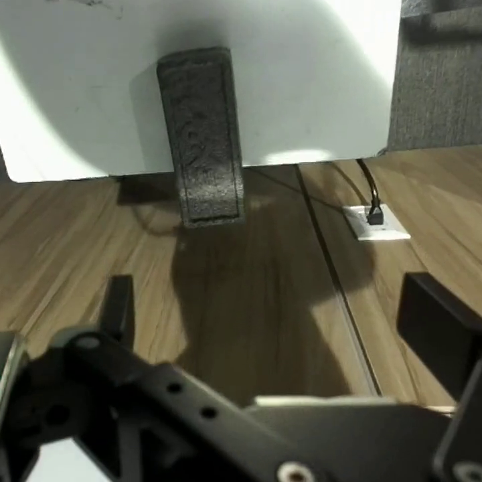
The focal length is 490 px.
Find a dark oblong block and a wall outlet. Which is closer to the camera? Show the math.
Dark oblong block: pixel (203, 134), depth ≈ 33.8 cm
Wall outlet: pixel (376, 231), depth ≈ 83.6 cm
Depths: 33.8 < 83.6
Answer: dark oblong block
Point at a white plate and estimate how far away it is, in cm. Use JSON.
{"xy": [309, 100], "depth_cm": 35.0}
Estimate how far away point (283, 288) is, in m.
0.703
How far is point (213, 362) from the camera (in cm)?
57.8
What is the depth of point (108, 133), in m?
0.380
